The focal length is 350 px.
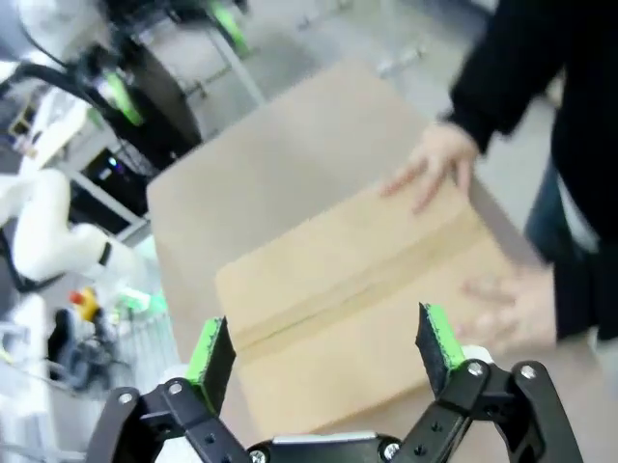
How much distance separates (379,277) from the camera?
414 mm

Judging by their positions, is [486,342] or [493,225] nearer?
[486,342]

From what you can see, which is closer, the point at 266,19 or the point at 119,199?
the point at 119,199

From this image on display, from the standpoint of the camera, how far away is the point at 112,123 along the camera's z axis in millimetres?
1480

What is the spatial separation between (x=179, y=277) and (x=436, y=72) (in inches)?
73.97

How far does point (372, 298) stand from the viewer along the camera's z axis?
1.329 ft

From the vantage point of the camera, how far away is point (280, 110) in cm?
76.0

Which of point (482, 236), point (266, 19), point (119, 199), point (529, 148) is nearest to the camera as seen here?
point (482, 236)

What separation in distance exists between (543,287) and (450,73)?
1.88 meters

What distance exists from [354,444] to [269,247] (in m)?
0.41

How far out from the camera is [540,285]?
0.33 meters

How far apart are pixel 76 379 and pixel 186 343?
1.568 ft

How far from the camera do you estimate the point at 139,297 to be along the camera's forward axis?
2.556 ft

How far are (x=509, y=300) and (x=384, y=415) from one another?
202 millimetres

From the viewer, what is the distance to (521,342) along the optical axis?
324mm

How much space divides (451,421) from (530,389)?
26 mm

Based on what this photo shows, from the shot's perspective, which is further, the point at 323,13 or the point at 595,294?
the point at 323,13

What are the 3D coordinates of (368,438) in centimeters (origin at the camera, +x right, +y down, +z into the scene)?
(1.5, 5.0, 7.9)

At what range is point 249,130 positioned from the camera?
2.503ft

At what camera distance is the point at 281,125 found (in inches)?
28.92

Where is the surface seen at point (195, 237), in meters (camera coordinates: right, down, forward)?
(-0.226, -0.006, 0.675)

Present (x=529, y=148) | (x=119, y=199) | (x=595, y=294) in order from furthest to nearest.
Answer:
(x=119, y=199)
(x=529, y=148)
(x=595, y=294)

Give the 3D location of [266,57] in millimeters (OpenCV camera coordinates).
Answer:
(-328, -1393, 2416)
